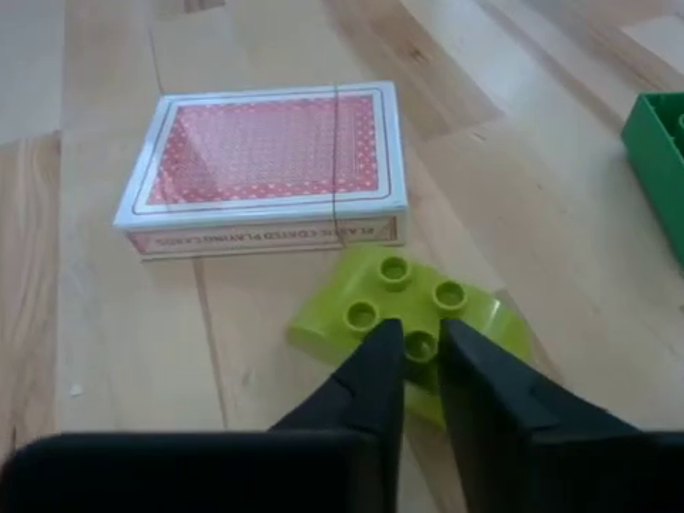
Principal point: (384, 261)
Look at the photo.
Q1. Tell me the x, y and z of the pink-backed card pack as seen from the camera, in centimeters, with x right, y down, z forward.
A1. (-3.8, -2.8, 15.3)

